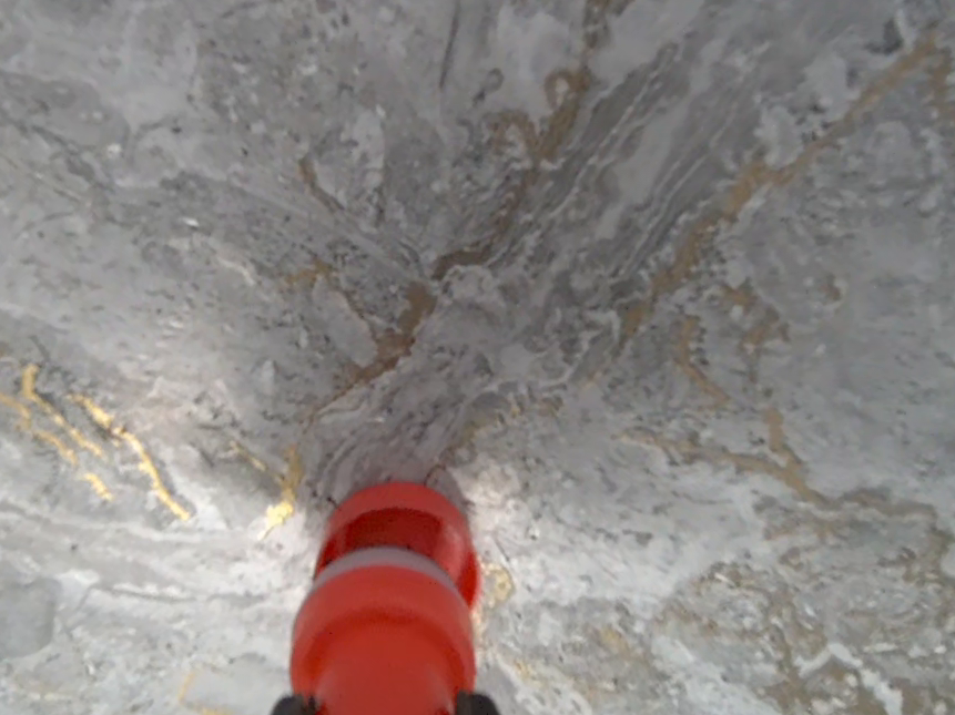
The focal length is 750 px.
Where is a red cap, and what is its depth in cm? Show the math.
Pixel: (383, 642)
Endpoints: (293, 687), (458, 692)
Size in the image = √((458 − 293)² + (692 − 687)²) = 165 px
True size ≈ 2.1 cm
Distance = focal length × true size / size in the image = 750 × 2.1 / 165 = 9.5 cm
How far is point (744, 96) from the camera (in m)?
0.105
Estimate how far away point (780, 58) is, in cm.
10.4
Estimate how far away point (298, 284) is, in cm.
11.2
